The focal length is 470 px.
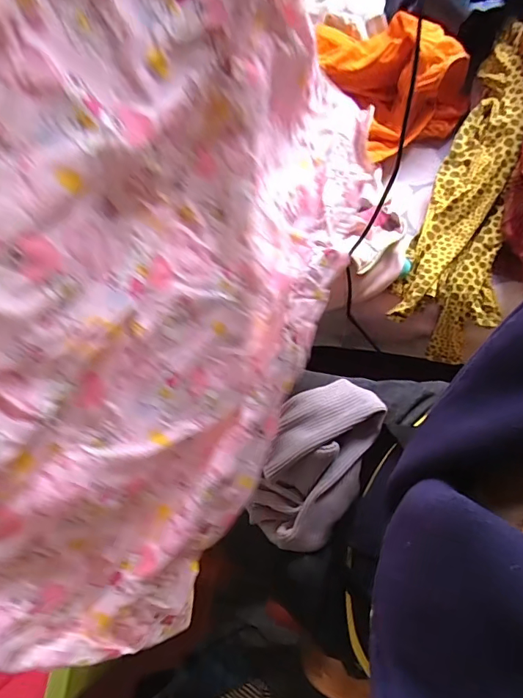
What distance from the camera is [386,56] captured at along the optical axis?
0.716 m

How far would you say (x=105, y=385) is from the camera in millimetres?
343

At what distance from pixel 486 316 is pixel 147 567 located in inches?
21.03

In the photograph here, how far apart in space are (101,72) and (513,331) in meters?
0.278

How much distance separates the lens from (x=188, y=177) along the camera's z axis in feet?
1.269

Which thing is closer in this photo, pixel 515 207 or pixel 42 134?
pixel 42 134

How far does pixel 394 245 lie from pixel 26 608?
22.93 inches

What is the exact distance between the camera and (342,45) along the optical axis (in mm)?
710

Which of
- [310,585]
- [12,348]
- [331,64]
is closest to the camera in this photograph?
[12,348]

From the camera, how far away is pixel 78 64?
306mm

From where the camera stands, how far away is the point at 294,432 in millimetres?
502

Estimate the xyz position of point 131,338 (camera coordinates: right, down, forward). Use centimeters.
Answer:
(-8.8, -0.2, 34.8)

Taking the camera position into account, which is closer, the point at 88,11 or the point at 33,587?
the point at 88,11

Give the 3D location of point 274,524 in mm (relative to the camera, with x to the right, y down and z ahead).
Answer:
(18, 204, 509)

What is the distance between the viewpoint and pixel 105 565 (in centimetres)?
39.2

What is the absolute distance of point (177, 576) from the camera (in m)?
0.428

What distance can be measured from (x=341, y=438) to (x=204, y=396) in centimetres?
17.2

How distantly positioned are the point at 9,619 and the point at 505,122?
0.783 m

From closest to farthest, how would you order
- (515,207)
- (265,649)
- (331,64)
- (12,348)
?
(12,348)
(515,207)
(331,64)
(265,649)

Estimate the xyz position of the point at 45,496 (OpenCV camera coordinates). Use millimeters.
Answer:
(-141, 103, 322)

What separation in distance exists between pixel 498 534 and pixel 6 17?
336 millimetres

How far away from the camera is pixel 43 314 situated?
0.987 feet

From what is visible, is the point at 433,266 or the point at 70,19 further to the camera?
the point at 433,266
